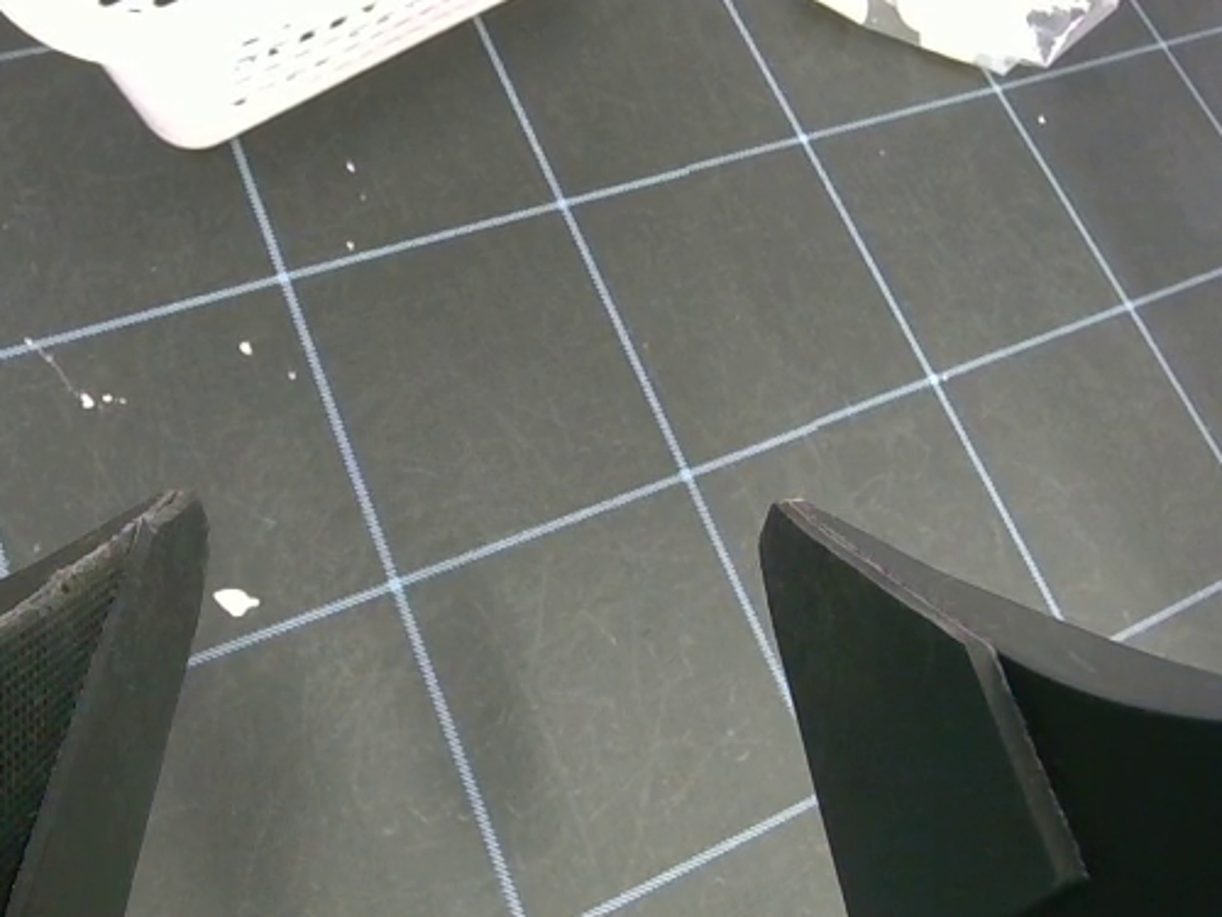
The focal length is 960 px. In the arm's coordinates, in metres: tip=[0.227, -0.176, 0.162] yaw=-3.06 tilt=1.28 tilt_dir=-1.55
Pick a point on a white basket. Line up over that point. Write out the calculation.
White basket: at (213, 37)
Going straight down, the gripper lands at: (395, 661)
Offset right in the image ≈ -0.058 m
Offset up in the image ≈ 0.126 m
Image right, in the arm's axes = (cos(yaw), sin(yaw)) = (cos(-3.06), sin(-3.06)) = (-0.997, -0.082)
Image up, in the arm's axes = (-sin(yaw), cos(yaw)) = (0.082, -0.997)
Move = offset right * image right + offset up * image up = -0.058 * (-0.997, -0.082) + 0.126 * (0.082, -0.997) = (0.068, -0.121) m
Target = tip + move = (0.227, -0.176) + (0.068, -0.121) = (0.295, -0.297) m
Distance to move = sqrt(0.068^2 + (-0.121)^2) = 0.139 m
Lined up before moving (within 0.02 m)? 0.139 >= 0.02, so no
